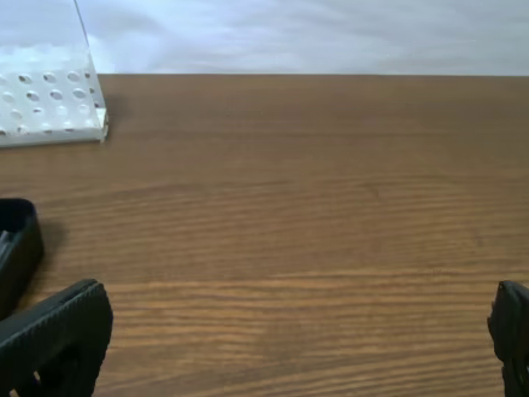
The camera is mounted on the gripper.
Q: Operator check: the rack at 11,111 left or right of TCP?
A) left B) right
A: A
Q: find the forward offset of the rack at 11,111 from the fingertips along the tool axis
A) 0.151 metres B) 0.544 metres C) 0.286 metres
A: C
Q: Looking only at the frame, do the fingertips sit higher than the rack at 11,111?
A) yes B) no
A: B
